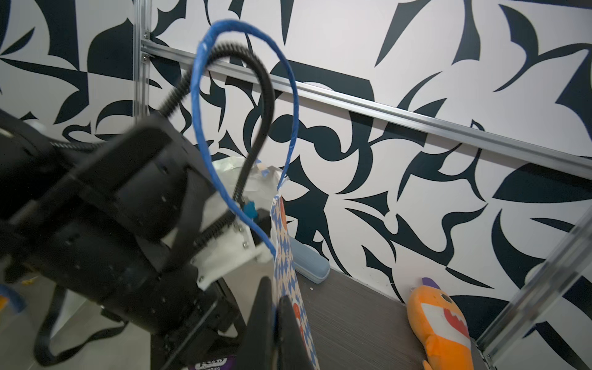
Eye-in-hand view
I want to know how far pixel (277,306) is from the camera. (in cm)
8.1cm
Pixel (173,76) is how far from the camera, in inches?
26.4in
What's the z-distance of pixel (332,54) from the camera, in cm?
50.1cm
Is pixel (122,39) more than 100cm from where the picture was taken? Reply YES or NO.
NO
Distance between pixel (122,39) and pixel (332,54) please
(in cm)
61.5cm
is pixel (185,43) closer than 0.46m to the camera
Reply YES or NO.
NO
